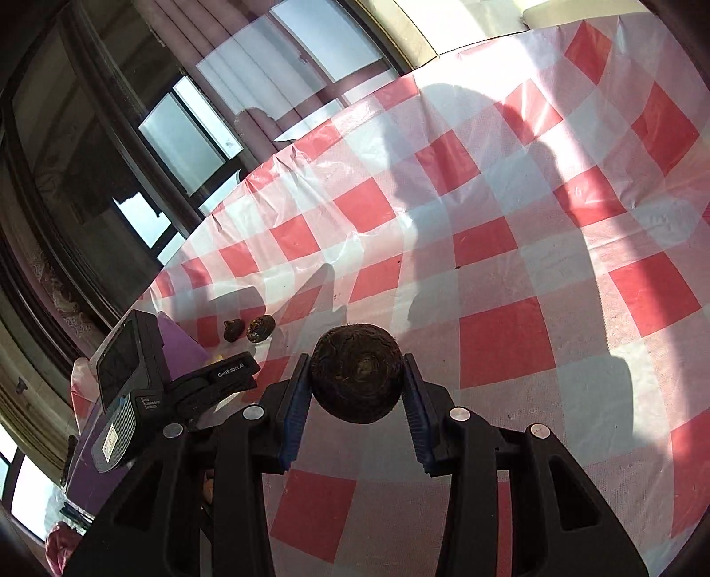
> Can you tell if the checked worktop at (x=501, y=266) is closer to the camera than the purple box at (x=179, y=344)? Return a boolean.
True
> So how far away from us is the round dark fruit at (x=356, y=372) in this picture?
The estimated depth of the round dark fruit at (x=356, y=372) from the camera is 4.0 inches.
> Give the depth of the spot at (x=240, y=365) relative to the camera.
Judging by eye, the spot at (x=240, y=365) is 8.2 inches from the camera.
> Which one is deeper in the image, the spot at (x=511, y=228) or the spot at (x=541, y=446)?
In this photo, of the spot at (x=541, y=446) and the spot at (x=511, y=228), the more distant one is the spot at (x=511, y=228).
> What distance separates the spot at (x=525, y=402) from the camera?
The spot at (x=525, y=402) sits 4.4 inches from the camera.
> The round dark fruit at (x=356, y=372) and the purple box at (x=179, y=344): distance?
The distance of the round dark fruit at (x=356, y=372) from the purple box at (x=179, y=344) is about 12.0 inches.
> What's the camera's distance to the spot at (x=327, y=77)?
The estimated depth of the spot at (x=327, y=77) from the camera is 62.2 inches.
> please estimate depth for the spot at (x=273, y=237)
The range from the camera to the spot at (x=273, y=237) is 14.2 inches.
